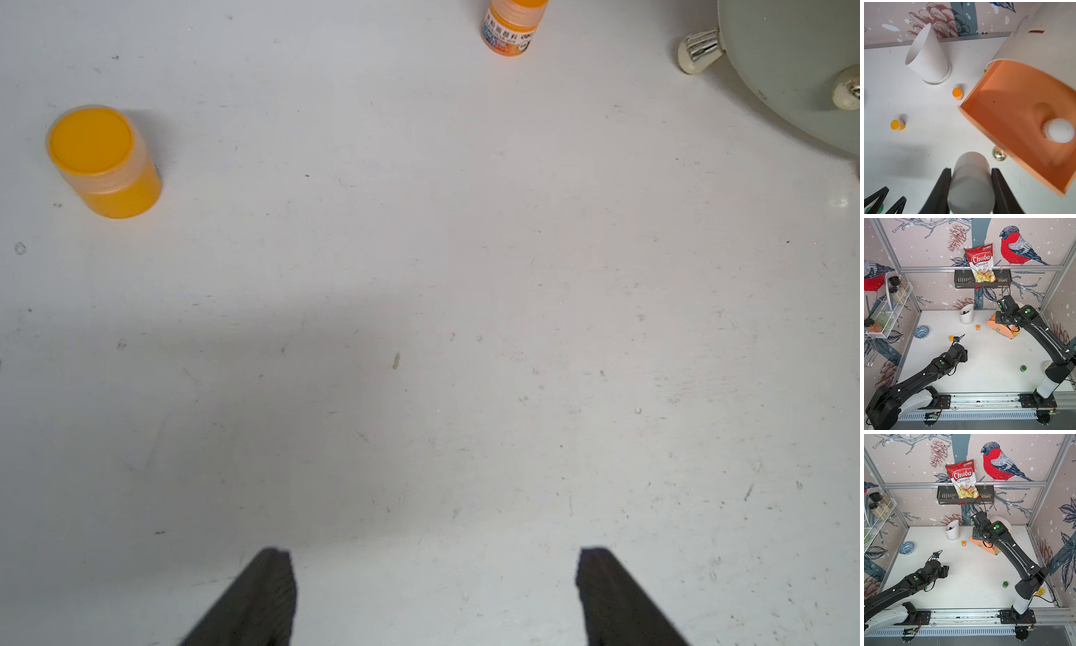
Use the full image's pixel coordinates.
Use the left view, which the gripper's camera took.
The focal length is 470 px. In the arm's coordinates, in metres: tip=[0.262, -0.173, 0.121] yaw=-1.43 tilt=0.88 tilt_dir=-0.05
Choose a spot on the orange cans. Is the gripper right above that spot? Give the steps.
Orange cans: pixel (103, 161)
Where the gripper would land: (376, 534)
Offset right in the picture ~ -0.119 m
Offset up in the picture ~ 0.130 m
Picture right, in the arm's axes = (cos(yaw), sin(yaw)) = (cos(-1.43), sin(-1.43)) = (0.140, -0.990)
Picture up, in the arm's axes = (-sin(yaw), cos(yaw)) = (0.990, 0.140)
Move = offset right * picture right + offset up * picture up = -0.119 * (0.140, -0.990) + 0.130 * (0.990, 0.140) = (0.112, 0.136) m
Target = tip + move = (0.262, -0.173) + (0.112, 0.136) = (0.374, -0.037) m
Distance to move = sqrt(0.112**2 + 0.136**2) = 0.176 m
Lined up (within 0.02 m)? 0.176 >= 0.02, so no
